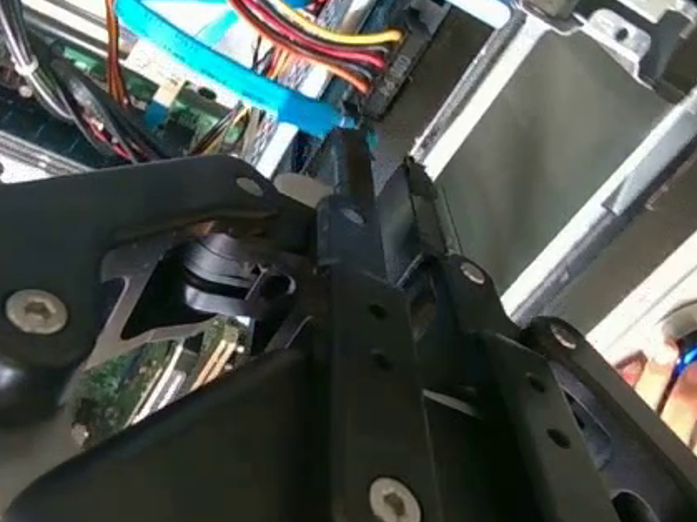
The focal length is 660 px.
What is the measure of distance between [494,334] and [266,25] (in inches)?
3.86

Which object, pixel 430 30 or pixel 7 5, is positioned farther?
pixel 7 5

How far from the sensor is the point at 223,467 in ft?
0.220

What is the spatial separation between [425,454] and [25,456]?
40mm

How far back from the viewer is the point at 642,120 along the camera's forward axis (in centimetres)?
19.7

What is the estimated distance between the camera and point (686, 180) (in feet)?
0.537

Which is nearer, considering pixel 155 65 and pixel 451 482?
pixel 451 482

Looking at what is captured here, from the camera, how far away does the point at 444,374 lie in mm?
107

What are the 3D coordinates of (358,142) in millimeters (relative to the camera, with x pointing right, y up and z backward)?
(2, 27, -148)

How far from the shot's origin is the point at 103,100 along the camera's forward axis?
25.4cm

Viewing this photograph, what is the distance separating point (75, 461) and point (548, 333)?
0.278ft

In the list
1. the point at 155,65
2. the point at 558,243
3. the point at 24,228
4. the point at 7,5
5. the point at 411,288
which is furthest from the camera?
the point at 155,65

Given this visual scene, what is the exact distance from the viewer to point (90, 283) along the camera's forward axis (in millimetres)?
76

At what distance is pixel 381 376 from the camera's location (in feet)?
0.262

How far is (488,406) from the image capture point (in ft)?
0.304

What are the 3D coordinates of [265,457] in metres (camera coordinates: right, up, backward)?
(-0.009, -0.021, -0.070)

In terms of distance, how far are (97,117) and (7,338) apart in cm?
21.1

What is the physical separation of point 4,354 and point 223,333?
335 mm

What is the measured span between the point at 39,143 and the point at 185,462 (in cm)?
26.8

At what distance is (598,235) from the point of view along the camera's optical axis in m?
0.179

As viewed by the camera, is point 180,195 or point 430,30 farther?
point 430,30

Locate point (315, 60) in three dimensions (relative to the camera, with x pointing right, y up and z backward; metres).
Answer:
(-0.008, 0.050, -0.161)

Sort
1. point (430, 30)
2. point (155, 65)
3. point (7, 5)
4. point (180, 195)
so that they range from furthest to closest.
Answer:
point (155, 65)
point (7, 5)
point (430, 30)
point (180, 195)
